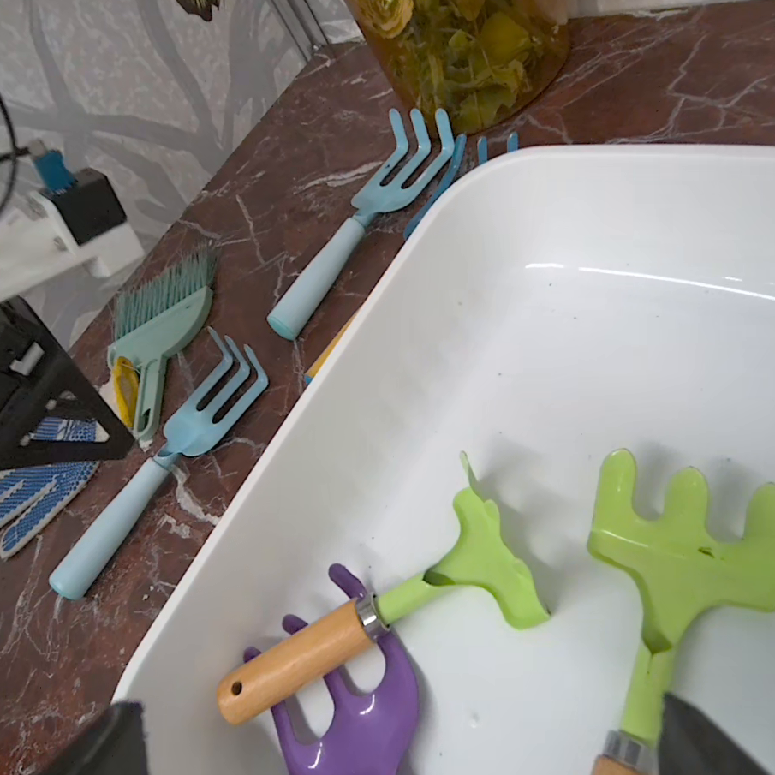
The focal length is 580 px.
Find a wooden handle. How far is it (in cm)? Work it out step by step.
Pixel: (330, 640)
Edges: (219, 708), (361, 623)
Size in the image = sqrt((361 - 219)^2 + (708 - 623)^2) = 165 px
Physical size: about 7.6 cm
Distance from the camera = focal length * physical size / size in the image = 580 * 7.6 / 165 = 26.7 cm
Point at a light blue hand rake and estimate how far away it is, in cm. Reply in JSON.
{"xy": [193, 430], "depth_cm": 43.1}
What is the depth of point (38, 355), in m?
0.297
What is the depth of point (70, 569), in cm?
39.5
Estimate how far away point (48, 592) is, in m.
0.427
